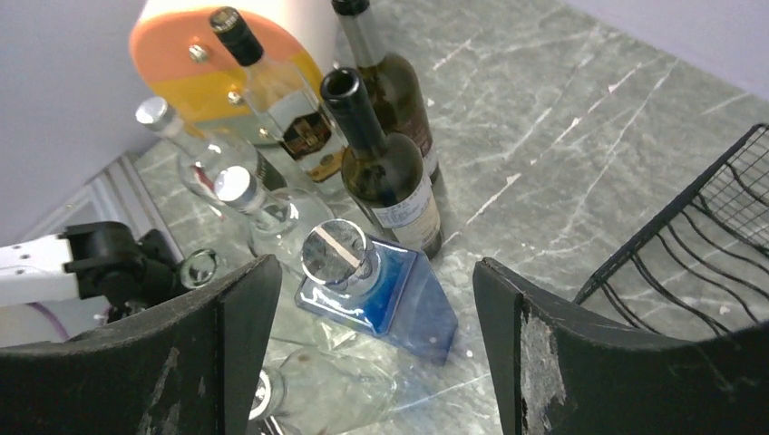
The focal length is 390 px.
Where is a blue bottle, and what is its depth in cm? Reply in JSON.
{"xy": [369, 285], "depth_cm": 20.6}
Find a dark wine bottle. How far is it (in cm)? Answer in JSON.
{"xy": [385, 178], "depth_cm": 32.8}
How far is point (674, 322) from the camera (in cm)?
41.1
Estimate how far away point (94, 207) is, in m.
0.679
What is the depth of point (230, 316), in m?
0.105
